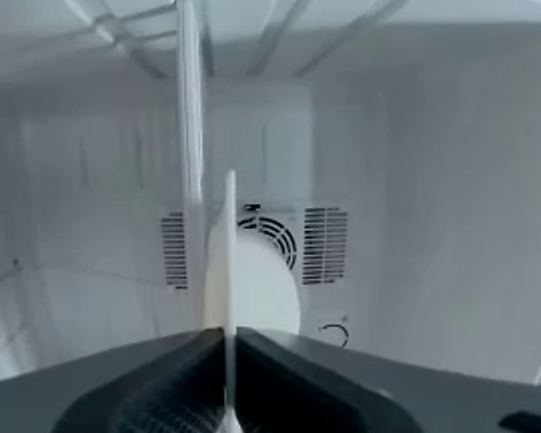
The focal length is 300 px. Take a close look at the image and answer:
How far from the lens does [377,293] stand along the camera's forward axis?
0.33 metres

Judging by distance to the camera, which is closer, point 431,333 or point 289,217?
point 431,333

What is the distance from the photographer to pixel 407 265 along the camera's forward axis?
0.27m

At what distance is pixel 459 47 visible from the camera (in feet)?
0.47

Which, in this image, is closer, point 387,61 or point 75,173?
point 387,61

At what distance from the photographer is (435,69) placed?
19.5 centimetres

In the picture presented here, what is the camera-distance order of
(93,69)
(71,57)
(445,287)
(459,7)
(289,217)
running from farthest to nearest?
1. (289,217)
2. (445,287)
3. (93,69)
4. (71,57)
5. (459,7)

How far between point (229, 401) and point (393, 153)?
25.4 cm

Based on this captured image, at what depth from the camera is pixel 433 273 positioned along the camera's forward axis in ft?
0.78

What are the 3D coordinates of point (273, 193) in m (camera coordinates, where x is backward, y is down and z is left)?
(-0.288, -0.022, -0.003)

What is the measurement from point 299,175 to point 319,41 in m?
0.15

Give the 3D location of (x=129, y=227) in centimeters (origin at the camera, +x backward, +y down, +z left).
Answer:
(-27.1, 1.2, 13.4)

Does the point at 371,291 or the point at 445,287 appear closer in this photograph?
the point at 445,287

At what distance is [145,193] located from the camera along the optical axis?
265 mm

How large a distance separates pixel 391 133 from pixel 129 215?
0.26m

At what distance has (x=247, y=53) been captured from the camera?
16.6cm

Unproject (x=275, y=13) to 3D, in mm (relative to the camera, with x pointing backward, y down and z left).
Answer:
(-111, -85, -4)

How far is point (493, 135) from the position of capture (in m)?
0.16

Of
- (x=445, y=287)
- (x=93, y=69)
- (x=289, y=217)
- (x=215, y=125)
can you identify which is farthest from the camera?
(x=289, y=217)

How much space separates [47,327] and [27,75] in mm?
263

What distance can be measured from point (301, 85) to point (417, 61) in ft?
0.36

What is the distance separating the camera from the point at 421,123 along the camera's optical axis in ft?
0.76

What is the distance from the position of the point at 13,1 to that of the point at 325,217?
11.30 inches
